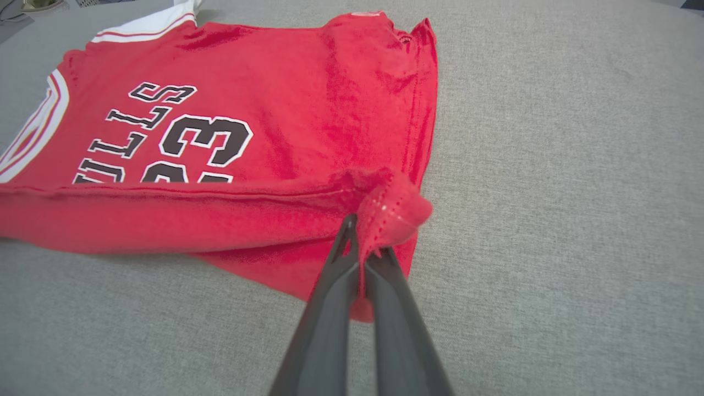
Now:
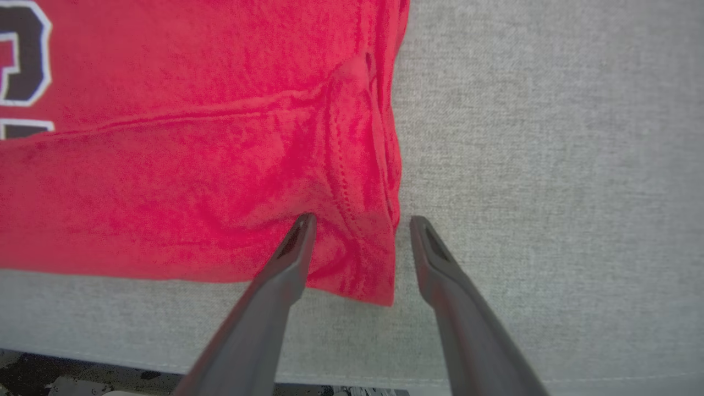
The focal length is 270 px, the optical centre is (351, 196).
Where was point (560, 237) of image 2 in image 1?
out of view
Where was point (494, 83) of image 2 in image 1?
[538, 331]
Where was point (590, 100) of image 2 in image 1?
[615, 354]
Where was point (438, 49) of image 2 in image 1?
[496, 299]
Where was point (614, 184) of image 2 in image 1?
out of view
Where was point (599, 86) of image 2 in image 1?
[621, 342]
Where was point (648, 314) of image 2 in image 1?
out of view
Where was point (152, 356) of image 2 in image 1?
out of view
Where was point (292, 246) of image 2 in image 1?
on the gripper
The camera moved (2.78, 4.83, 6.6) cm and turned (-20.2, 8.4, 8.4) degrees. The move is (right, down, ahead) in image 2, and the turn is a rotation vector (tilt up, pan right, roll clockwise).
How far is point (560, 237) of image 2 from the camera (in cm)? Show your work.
Same point in image 1: out of view, so can't triangulate
Depth ≈ 10.8 cm
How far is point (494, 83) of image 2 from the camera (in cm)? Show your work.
Same point in image 1: (538, 331)
Lens distortion: small
With the camera's turn undone = (538, 331) rotated by (20.2, -8.4, -8.4) degrees = (480, 200)
Shift in y = 200 − 83 = 117 px
Pixels from centre = 200 − 196 = 4 px
Depth = (focal length × move down − pixels from centre × move ahead) ÷ shift = (270 × 4.83 − 4 × 6.6) ÷ 117 = (1304.1 − 26.4) ÷ 117 = 1277.7 ÷ 117 = 10.9 cm
